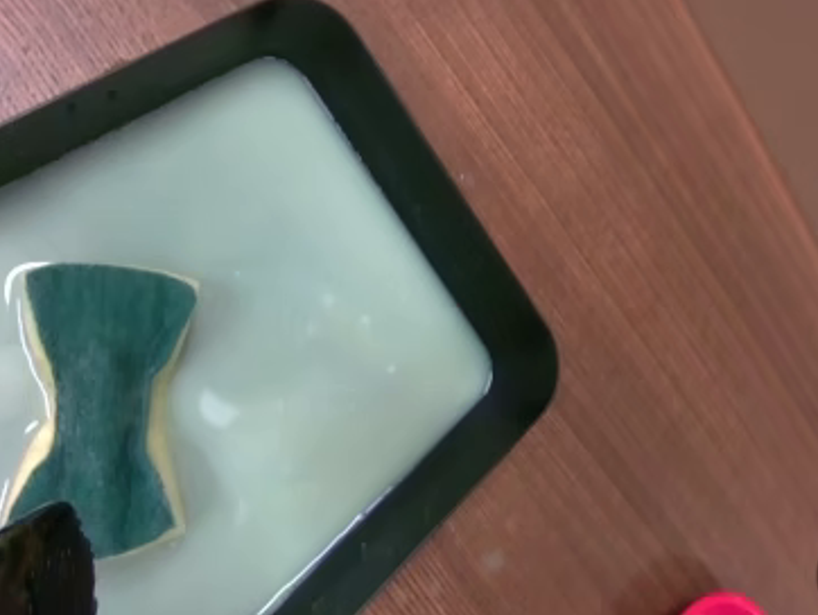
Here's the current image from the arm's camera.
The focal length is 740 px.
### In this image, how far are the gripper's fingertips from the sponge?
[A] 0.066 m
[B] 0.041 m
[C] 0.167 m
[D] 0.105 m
C

